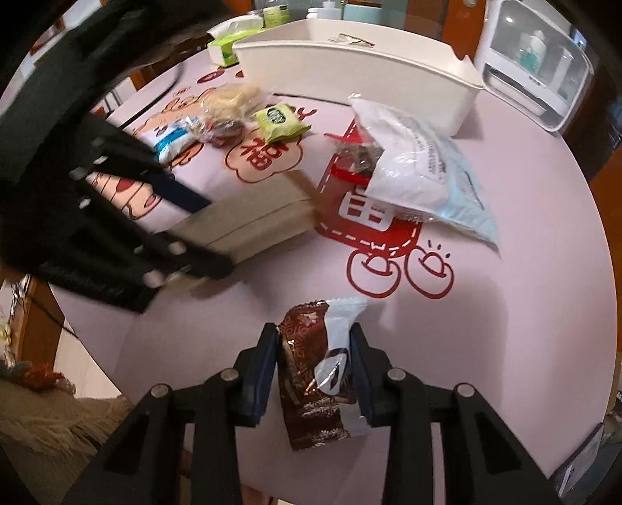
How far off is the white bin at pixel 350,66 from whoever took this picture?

0.189 meters.

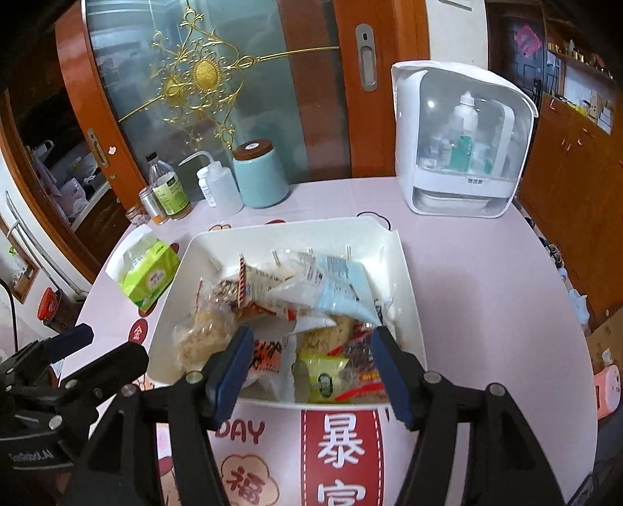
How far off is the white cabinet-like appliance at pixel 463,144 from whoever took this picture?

0.320 meters.

